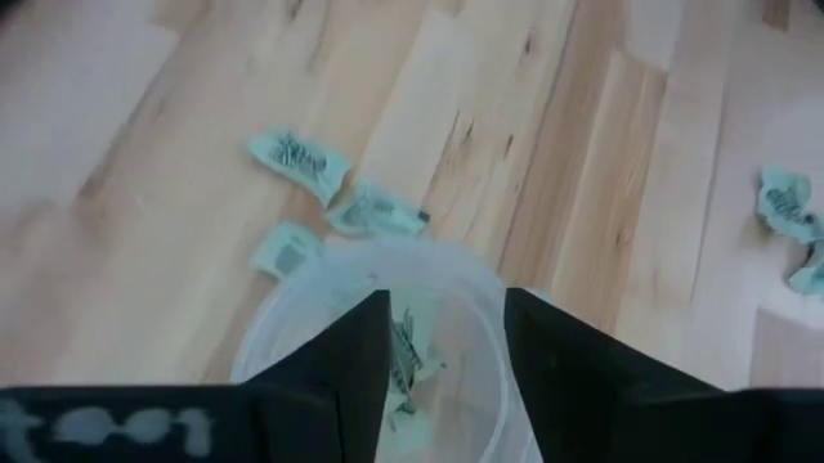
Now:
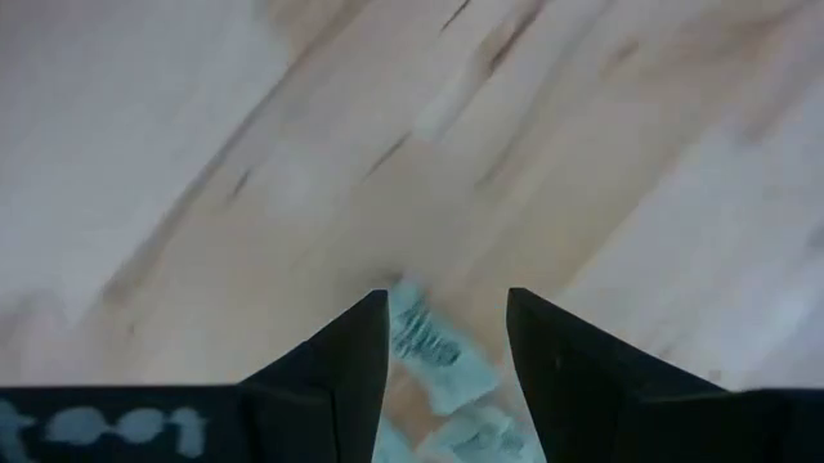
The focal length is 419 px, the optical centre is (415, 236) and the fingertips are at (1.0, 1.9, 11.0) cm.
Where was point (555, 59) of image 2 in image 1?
[326, 3]
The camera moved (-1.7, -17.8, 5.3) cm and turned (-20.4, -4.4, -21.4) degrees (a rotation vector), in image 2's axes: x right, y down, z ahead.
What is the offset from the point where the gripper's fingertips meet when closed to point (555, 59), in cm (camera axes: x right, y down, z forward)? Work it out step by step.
Same point in image 1: (326, 3)
Lens distortion: small
Corrected for the turn = (326, 3) rotated by (20.4, 4.4, 21.4) degrees = (490, -267)
Parallax in y = -267 - 59 = -326 px
Pixels from centre = -267 - 236 = -503 px
Depth = (focal length * move down - pixels from centre * move ahead) / parallax = (419 * (-17.8) - (-503) * 5.3) / (-326) = (-7458.2 - (-2665.9)) / (-326) = -4792.3 / (-326) = 14.7 cm
Right of the camera = (x - centre x) * depth / focal length = (555 - 415) * 14.7 / 419 = 4.9 cm
Down from the camera = (y - centre y) * depth / focal length = (59 - 236) * 14.7 / 419 = -6.2 cm
From the fingertips = (right, down, depth) - fingertips = (4.9, -6.2, 14.7) - (1.0, 1.9, 11.0) = (3.9, -8.1, 3.7) cm
Between the fingers? no
